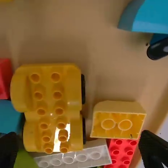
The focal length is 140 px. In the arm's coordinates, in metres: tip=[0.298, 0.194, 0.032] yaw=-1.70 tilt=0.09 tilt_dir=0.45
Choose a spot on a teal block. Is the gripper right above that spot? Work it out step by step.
Teal block: at (1, 117)
Going straight down, the gripper lands at: (80, 113)
Gap right in the picture ≈ -0.071 m
Gap up in the picture ≈ -0.003 m
Picture right, in the arm's axes = (cos(yaw), sin(yaw)) = (cos(-1.70), sin(-1.70)) = (-0.129, -0.992)
Picture up, in the arm's axes = (-sin(yaw), cos(yaw)) = (0.992, -0.129)
Move = gap right · picture right + gap up · picture up = -0.071 · (-0.129, -0.992) + (-0.003) · (0.992, -0.129) = (0.006, 0.071) m
New position = tip + move = (0.298, 0.194) + (0.006, 0.071) = (0.304, 0.265) m
Length of the move = √(0.006² + 0.071²) = 0.071 m
Lined up (within 0.02 m)? 0.071 ≥ 0.02, so no
